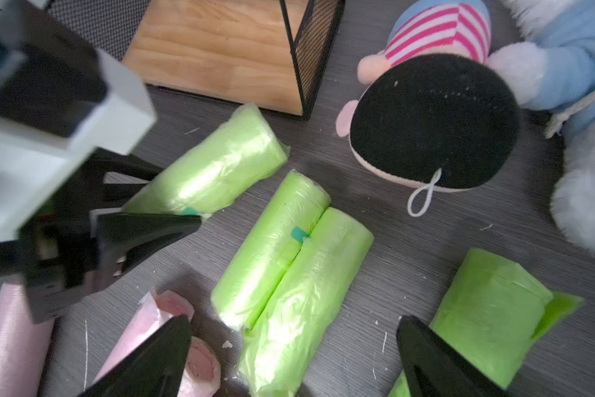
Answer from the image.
The lime green roll at pixel [241, 154] is the target. How far do I shift sideways and vertically to align? In cm, please. Roughly is fine.
About 4 cm to the left and 4 cm up.
What lateral correction lines the TCP up with the pink roll at pixel [162, 306]? In cm, please. Roughly is fine.
About 13 cm to the left.
Is the pink roll at pixel [162, 306] beyond where the jaws end up after a 20 cm advance along their pointing direction?
no
